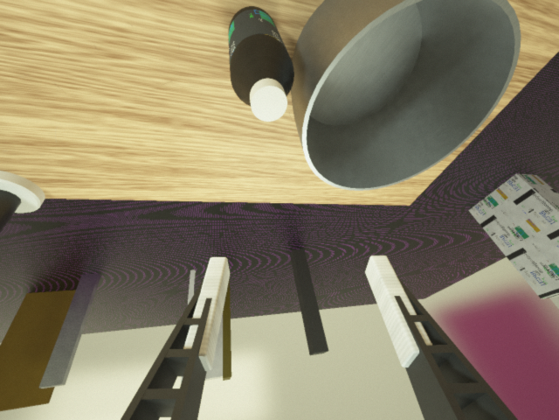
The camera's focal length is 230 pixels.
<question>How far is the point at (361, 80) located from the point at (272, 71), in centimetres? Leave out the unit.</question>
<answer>21.1</answer>
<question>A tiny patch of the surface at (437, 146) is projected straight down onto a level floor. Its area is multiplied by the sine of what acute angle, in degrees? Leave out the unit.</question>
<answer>1</answer>
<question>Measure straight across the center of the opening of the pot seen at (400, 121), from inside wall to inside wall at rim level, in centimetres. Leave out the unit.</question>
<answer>20.4</answer>
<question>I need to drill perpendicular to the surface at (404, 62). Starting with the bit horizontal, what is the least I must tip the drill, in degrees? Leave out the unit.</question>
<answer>90</answer>
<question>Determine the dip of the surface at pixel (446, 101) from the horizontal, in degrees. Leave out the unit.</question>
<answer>86</answer>
